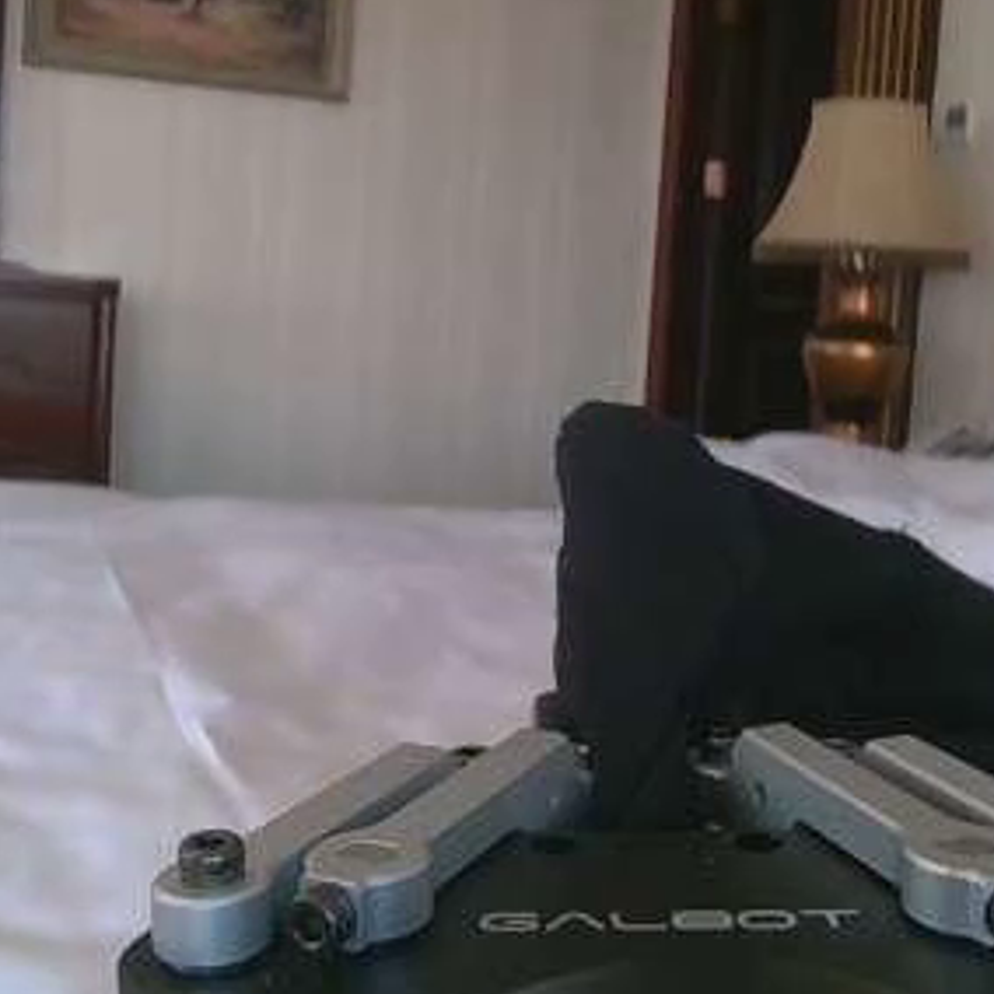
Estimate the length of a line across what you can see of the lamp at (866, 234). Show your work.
Real size ≈ 56.3 cm
Edges: (807, 375), (919, 110)
Apparent size = √((919 - 807)² + (375 - 110)²) = 288 px
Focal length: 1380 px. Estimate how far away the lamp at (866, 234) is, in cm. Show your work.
Distance = focal length × real size / apparent size = 1380 × 56.3 / 288 = 269.8 cm
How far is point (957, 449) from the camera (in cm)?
250.3
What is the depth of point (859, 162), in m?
2.671
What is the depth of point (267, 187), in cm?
355.2
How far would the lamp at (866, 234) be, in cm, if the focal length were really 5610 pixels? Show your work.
Distance = focal length × real size / apparent size = 5610 × 56.3 / 288 = 1096.7 cm
